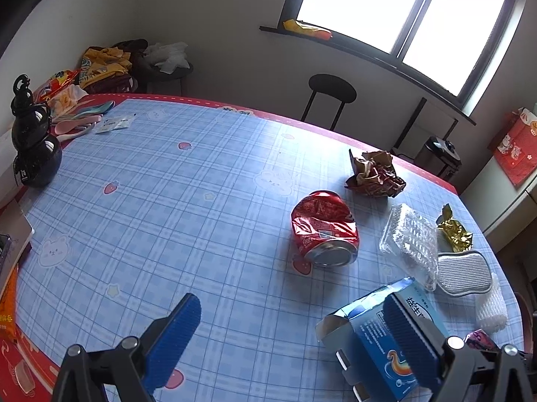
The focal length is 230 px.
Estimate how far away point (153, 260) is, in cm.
23.5
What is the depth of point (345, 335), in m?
0.217
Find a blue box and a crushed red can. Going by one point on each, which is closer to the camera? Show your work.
Blue box: pixel (355, 333), depth ≈ 21.6 cm
Crushed red can: pixel (324, 226), depth ≈ 29.7 cm
Depths: 21.6 < 29.7
Closer: blue box
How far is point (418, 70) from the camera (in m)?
1.058
